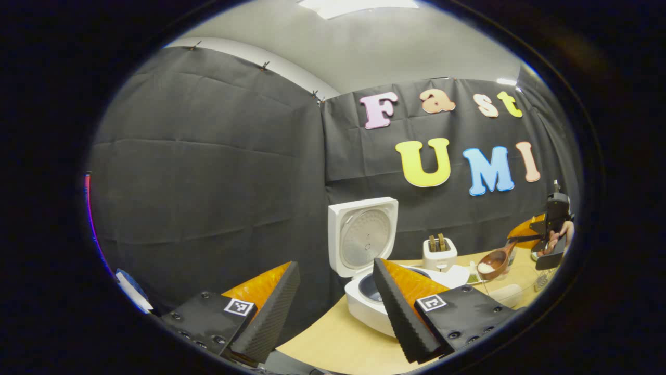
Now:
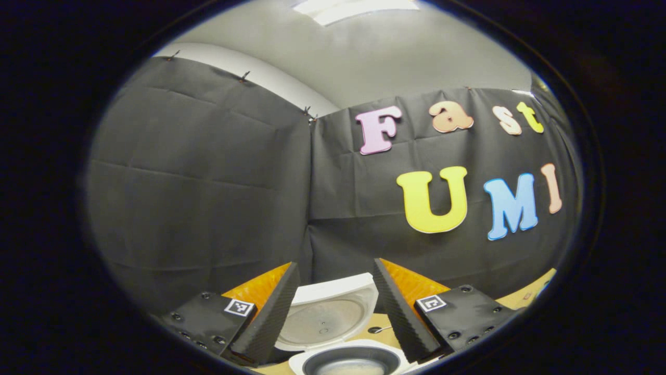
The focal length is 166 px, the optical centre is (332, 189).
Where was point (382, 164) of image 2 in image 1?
[383, 136]
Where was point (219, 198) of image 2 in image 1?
[259, 164]
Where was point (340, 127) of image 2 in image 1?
[346, 108]
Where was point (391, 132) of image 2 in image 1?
[389, 112]
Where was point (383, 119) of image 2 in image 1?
[383, 101]
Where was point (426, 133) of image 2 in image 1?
[417, 113]
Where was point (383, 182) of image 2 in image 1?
[385, 149]
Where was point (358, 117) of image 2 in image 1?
[362, 100]
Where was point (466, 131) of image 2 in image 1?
[449, 112]
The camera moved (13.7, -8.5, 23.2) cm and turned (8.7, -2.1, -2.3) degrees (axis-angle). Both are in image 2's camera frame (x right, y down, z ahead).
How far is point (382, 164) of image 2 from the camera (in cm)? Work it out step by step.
In image 1: (383, 136)
Lens distortion: too large to triangulate
Depth ≈ 90.5 cm
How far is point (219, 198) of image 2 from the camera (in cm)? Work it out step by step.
In image 1: (259, 164)
Lens distortion: too large to triangulate
Depth ≈ 59.5 cm
